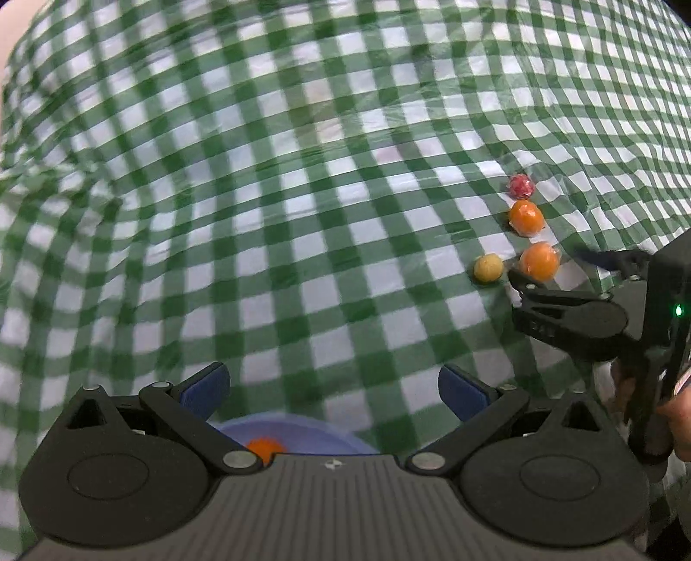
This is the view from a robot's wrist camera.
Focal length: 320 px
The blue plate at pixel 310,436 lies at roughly 206 millimeters from the camera.
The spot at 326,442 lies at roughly 204 millimeters from the camera.
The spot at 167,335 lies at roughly 285 millimeters from the camera.
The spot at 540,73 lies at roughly 351 millimeters from the camera.
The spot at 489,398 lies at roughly 92 millimeters from the camera.
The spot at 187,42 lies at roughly 289 millimeters from the camera.
